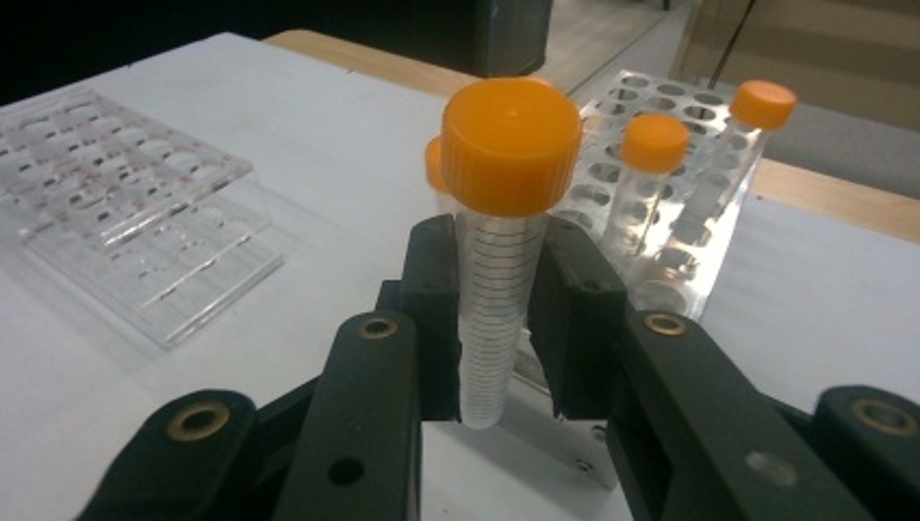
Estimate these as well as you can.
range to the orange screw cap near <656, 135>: 6.0 inches
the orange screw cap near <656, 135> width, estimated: 0.8 inches
